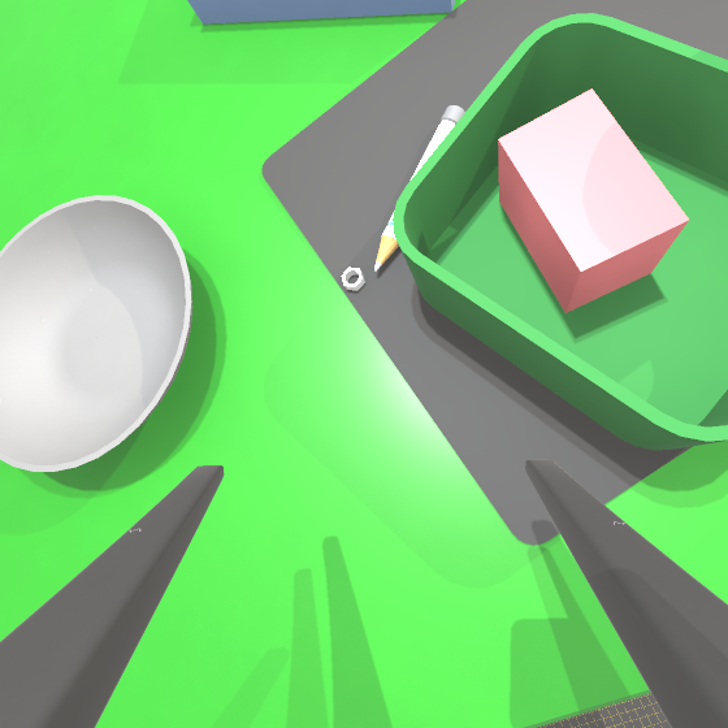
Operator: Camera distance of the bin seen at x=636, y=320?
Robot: The distance between the camera and the bin seen at x=636, y=320 comes out to 19.5cm.
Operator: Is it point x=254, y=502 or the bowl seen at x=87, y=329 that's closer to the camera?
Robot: Looking at point x=254, y=502 and the bowl seen at x=87, y=329, the camera sits closer to point x=254, y=502.
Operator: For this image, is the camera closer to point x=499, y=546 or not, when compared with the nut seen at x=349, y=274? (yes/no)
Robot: yes
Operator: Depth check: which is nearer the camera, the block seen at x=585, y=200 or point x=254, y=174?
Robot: Depth-wise, of the block seen at x=585, y=200 and point x=254, y=174, the nearer is the block seen at x=585, y=200.
